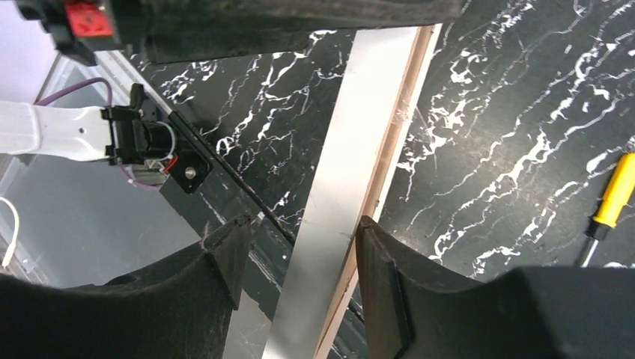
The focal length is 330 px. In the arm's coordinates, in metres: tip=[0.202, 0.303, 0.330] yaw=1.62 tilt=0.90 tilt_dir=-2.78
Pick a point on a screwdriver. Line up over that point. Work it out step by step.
Screwdriver: at (618, 192)
Spot straight below the gripper: (390, 189)
Offset right in the picture ≈ 0.245 m
Offset up in the picture ≈ 0.000 m
Picture right, in the arm's axes = (cos(yaw), sin(yaw)) = (cos(1.62), sin(1.62)) = (-0.049, 0.999)
Picture up, in the arm's axes = (-sin(yaw), cos(yaw)) = (-0.999, -0.049)
Move = offset right * picture right + offset up * picture up = 0.245 * (-0.049, 0.999) + 0.000 * (-0.999, -0.049) = (-0.012, 0.245) m
New position = tip + move = (0.202, 0.303) + (-0.012, 0.245) = (0.190, 0.548) m
Distance to move = sqrt((-0.012)^2 + 0.245^2) = 0.245 m
Lined up before the move (within 0.02 m)? 0.245 >= 0.02, so no
